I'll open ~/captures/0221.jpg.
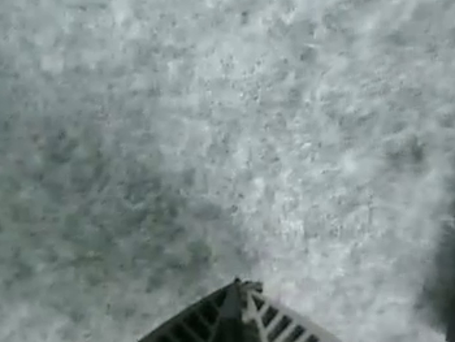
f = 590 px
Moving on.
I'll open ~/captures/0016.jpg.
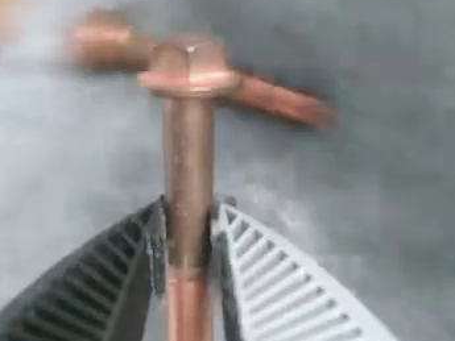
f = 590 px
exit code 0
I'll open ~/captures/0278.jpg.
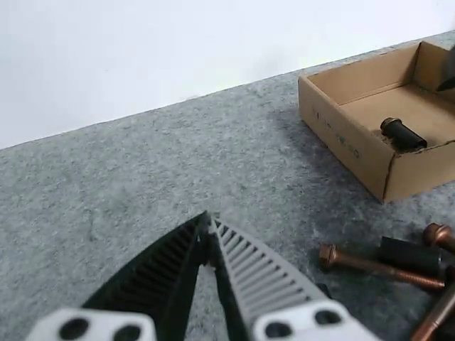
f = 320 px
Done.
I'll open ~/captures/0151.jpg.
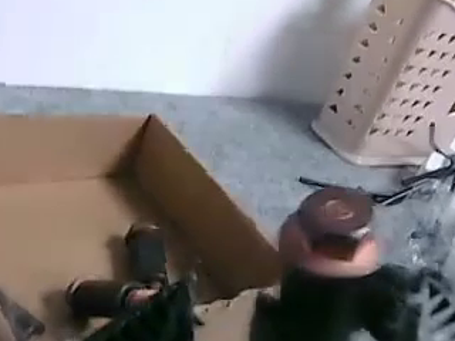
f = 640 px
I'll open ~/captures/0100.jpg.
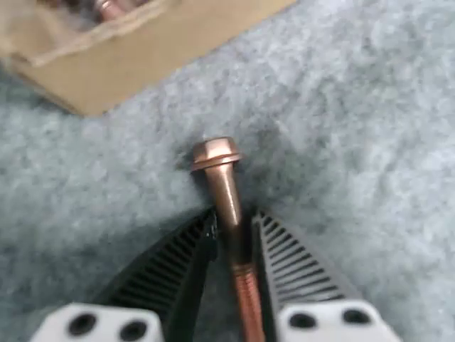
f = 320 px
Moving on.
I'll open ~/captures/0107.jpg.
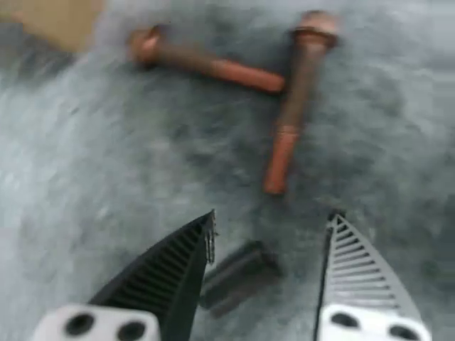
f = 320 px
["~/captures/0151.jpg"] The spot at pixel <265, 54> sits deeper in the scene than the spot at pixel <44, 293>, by 12.0 inches.
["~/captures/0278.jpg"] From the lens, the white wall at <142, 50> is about 17.4 inches away.
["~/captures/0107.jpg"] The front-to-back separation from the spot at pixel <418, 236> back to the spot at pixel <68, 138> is 2.0 inches.
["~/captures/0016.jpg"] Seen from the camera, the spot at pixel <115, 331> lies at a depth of 3.8 inches.
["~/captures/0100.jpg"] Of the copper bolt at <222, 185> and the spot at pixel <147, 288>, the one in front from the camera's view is the spot at pixel <147, 288>.
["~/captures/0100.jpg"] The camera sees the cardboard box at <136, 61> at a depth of 4.8 inches.
